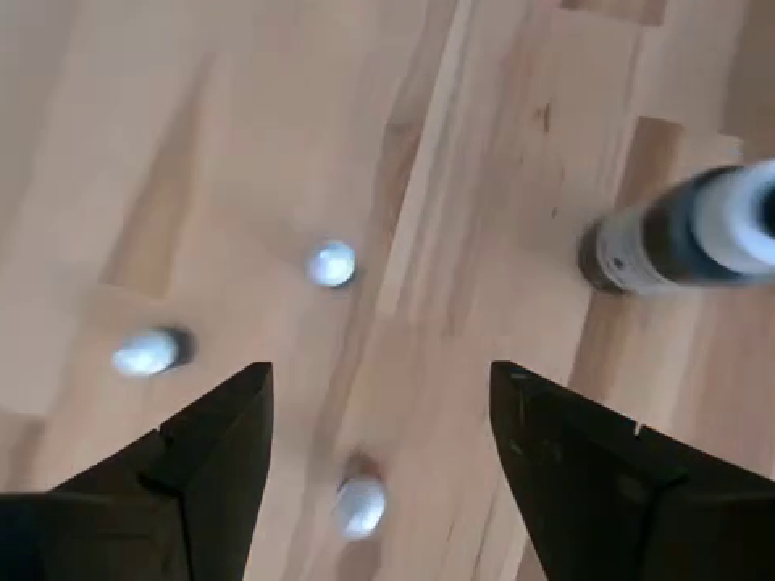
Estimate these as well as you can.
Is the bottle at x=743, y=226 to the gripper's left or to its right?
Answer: Right
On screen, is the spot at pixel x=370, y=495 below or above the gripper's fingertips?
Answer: Below
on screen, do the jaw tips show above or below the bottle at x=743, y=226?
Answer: Below
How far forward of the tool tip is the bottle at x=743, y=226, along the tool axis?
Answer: Approx. 30 mm
